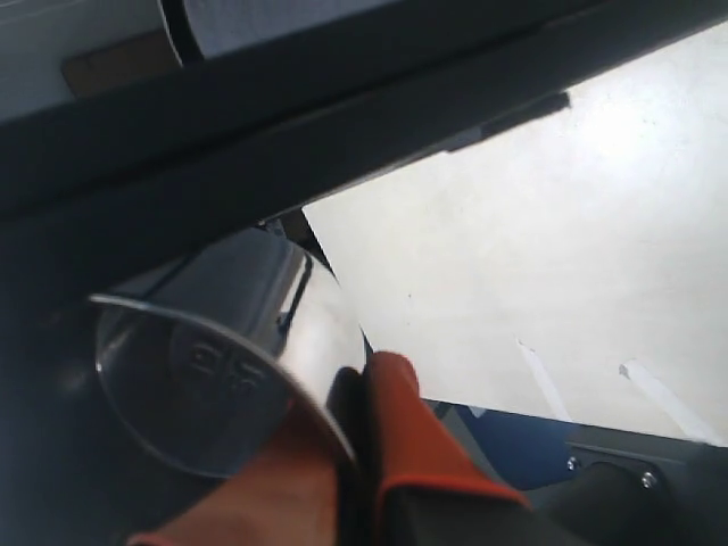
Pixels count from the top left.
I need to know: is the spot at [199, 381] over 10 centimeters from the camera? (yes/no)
Yes
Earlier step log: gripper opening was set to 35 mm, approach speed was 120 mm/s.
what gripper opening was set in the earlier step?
The gripper opening was set to 35 mm.
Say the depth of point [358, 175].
8.3 centimeters
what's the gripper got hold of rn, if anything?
It looks to be pinching a thin, pale curved edge, possibly the rim of a cup.
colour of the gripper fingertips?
orange-red
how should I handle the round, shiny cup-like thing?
grip gently, keep it steady, don't squeeze hard
